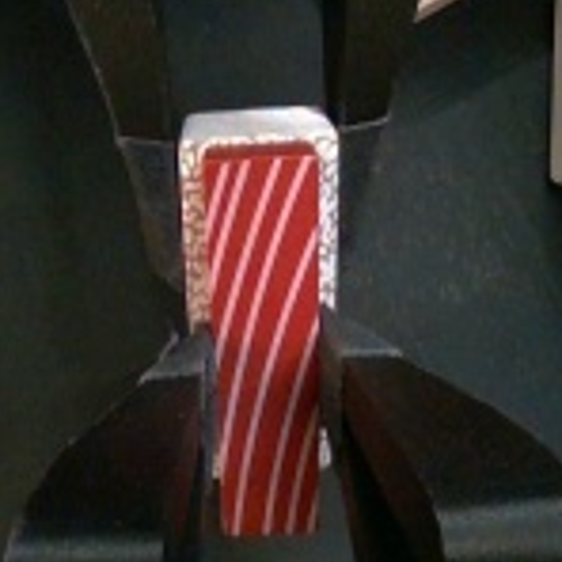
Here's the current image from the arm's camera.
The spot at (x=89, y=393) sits 26.0 cm from the camera.
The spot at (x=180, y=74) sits 29.9 cm from the camera.
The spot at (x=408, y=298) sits 26.0 cm from the camera.
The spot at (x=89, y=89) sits 30.1 cm from the camera.
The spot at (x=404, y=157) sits 27.7 cm from the camera.
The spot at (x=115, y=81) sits 13.5 cm from the camera.
